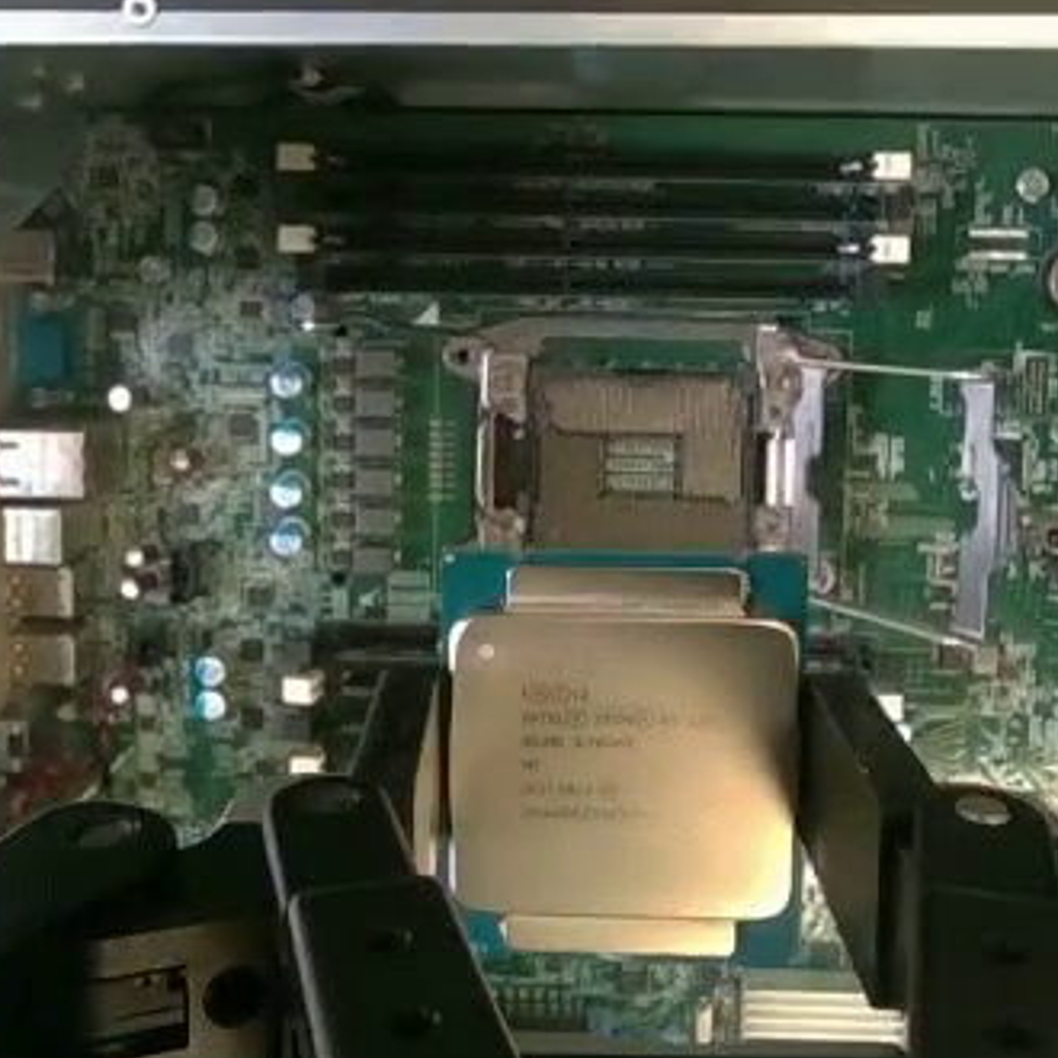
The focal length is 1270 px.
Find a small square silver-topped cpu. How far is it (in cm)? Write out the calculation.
Position in the image: (623, 751)
Endpoints: (623, 617), (623, 918)
Size in pixels = 918 - 617 = 301 px
True size ≈ 3.4 cm
Depth = focal length × true size / size in pixels = 1270 × 3.4 / 301 = 14.3 cm
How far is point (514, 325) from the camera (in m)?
0.33
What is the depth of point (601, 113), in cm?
32.9
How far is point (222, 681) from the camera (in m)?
0.33
